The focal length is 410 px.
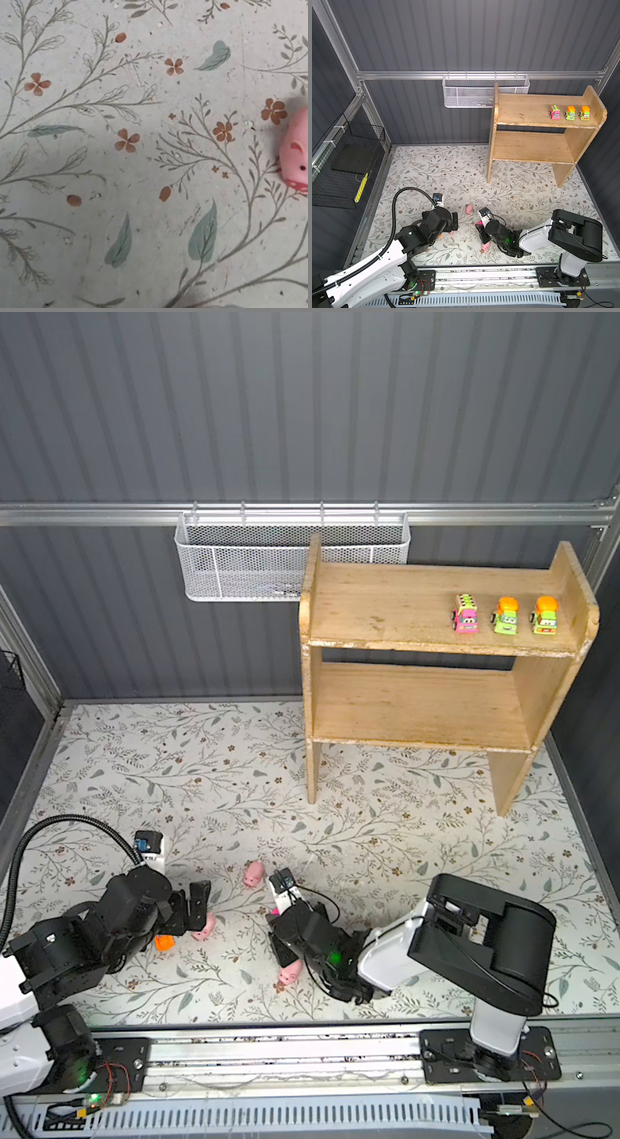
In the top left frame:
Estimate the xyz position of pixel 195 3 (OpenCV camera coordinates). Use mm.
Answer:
(29, -96, 268)

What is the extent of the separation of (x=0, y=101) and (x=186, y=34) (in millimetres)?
120

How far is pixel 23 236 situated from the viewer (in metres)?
0.224

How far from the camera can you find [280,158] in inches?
9.17

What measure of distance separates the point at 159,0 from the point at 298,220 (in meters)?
0.157

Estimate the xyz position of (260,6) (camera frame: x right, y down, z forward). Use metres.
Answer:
(0.075, -0.097, 0.271)

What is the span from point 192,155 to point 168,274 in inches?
2.44

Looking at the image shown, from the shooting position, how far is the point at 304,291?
225 mm

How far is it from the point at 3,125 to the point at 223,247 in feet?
0.453

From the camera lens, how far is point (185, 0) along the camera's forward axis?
0.268 metres

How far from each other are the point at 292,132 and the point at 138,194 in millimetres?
92

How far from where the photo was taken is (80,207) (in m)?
0.229

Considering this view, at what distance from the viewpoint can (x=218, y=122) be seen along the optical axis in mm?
247

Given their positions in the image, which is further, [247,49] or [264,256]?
[247,49]

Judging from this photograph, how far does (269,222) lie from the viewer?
0.234m

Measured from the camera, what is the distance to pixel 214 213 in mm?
233

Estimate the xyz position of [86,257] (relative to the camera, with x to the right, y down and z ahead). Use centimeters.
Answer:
(-3.4, 4.8, 22.3)

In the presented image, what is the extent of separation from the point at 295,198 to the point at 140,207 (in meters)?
0.090

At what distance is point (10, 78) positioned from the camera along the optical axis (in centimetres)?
24.6
